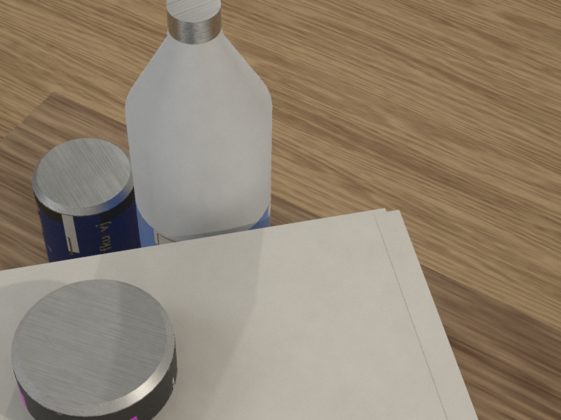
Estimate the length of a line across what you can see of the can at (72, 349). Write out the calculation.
True size ≈ 8.5 cm
Endpoints: (11, 349), (175, 349)
Size in pixels = 175 - 11 = 164 px
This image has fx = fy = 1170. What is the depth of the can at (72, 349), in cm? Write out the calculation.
Distance = focal length * true size / size in pixels = 1170 * 8.5 / 164 = 60.6 cm
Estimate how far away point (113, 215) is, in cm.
81.7
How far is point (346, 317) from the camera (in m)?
0.662
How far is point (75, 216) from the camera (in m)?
0.806
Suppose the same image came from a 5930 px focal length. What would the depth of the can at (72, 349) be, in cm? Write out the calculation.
Distance = focal length * true size / size in pixels = 5930 * 8.5 / 164 = 307.3 cm
